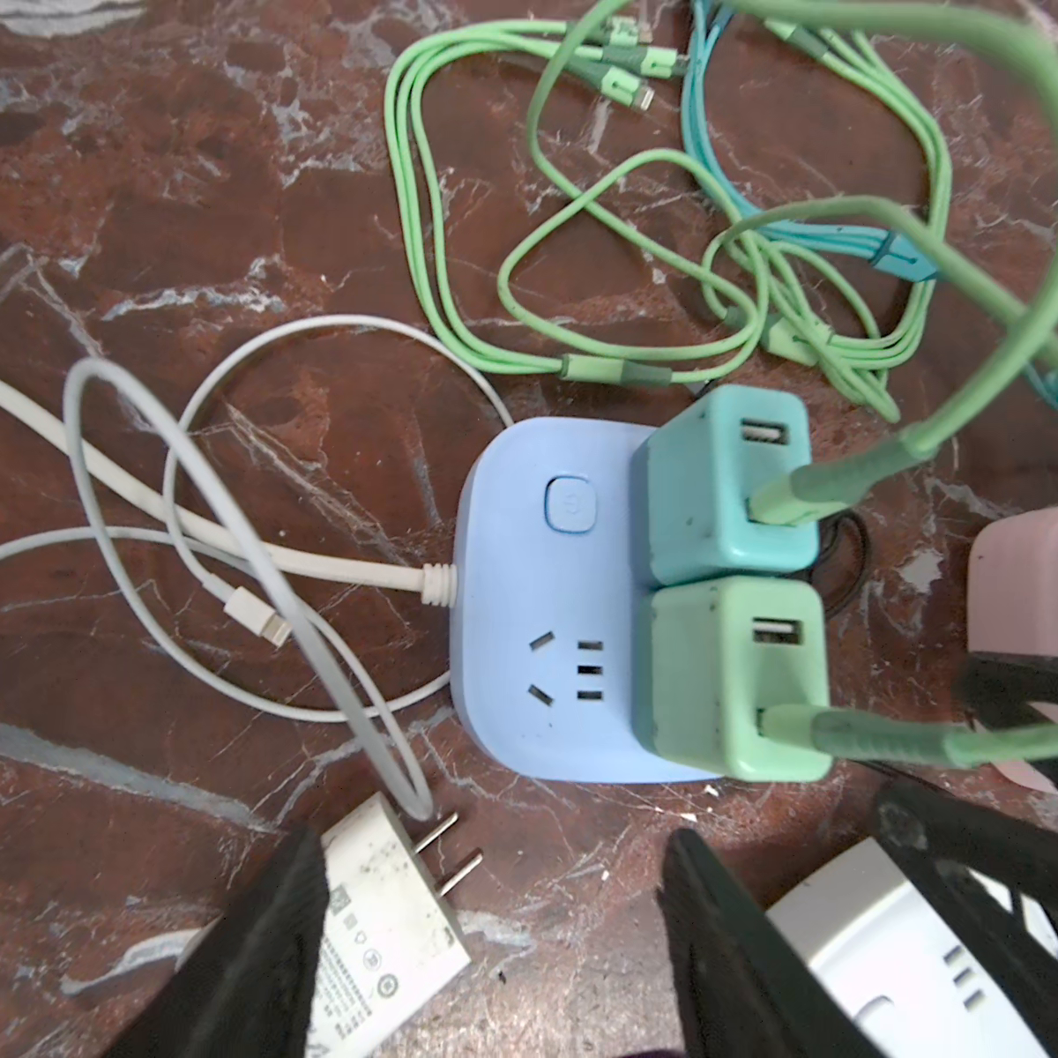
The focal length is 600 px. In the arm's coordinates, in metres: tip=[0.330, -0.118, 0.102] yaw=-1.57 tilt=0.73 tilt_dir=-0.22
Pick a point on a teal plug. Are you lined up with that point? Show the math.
Teal plug: pixel (737, 443)
Where the gripper would land if it went straight down: (430, 779)
Gap right in the image ~ 0.060 m
Gap up in the image ~ 0.077 m
Image right, in the arm's axes = (cos(yaw), sin(yaw)) = (cos(-1.57), sin(-1.57)) = (0.001, -1.000)
Image up, in the arm's axes = (-sin(yaw), cos(yaw)) = (1.000, 0.001)
Move = gap right * image right + gap up * image up = 0.060 * (0.001, -1.000) + 0.077 * (1.000, 0.001) = (0.077, -0.060) m
Goal = tip + move = (0.330, -0.118) + (0.077, -0.060) = (0.407, -0.178) m
Length of the move = sqrt(0.077**2 + (-0.060)**2) = 0.098 m
Lined up (within 0.02 m)? 0.098 >= 0.02, so no
